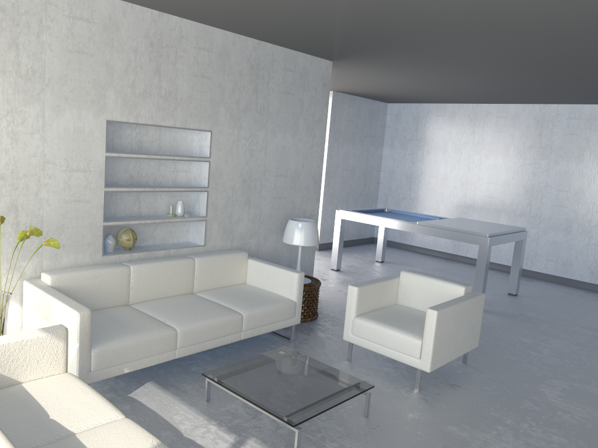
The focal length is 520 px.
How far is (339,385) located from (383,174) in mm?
6457

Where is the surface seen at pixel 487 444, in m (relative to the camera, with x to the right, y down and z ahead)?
(1.08, 1.27, 2.97)

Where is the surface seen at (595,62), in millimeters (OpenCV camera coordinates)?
(2453, -1341, 4286)

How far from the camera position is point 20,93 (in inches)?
127

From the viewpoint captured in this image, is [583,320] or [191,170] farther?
[583,320]

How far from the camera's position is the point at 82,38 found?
11.3 ft

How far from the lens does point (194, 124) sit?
4.20m

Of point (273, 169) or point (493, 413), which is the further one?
point (273, 169)

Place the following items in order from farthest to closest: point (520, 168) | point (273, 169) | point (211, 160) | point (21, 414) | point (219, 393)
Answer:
point (520, 168) > point (273, 169) > point (211, 160) > point (219, 393) > point (21, 414)

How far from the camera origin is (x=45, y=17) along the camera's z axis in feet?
10.7

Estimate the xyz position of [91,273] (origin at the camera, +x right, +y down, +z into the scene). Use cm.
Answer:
(-140, 34, 350)

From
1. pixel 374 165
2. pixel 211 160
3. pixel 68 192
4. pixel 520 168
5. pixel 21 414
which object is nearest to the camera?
pixel 21 414

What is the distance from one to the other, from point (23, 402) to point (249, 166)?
9.41 feet

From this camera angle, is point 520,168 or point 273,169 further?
point 520,168

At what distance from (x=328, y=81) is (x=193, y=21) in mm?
1709

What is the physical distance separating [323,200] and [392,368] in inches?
177

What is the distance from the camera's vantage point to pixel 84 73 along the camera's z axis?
3491mm

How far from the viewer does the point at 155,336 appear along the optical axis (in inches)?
128

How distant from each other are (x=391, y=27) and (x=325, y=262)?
4215 millimetres

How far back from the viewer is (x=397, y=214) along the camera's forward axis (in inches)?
287

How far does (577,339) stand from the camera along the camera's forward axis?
16.4 ft

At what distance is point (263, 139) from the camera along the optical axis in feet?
15.7

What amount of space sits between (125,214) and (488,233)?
3721mm
